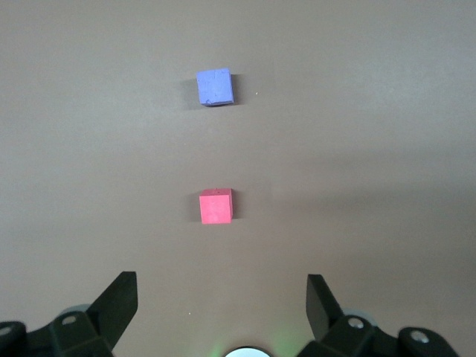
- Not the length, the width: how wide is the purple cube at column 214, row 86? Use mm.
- That'd be about 65 millimetres.
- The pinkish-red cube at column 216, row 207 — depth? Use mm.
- The camera is 574 millimetres from the pinkish-red cube at column 216, row 207.
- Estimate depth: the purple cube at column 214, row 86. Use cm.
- Its depth is about 53 centimetres.
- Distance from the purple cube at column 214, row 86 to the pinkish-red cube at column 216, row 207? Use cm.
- They're about 23 centimetres apart.
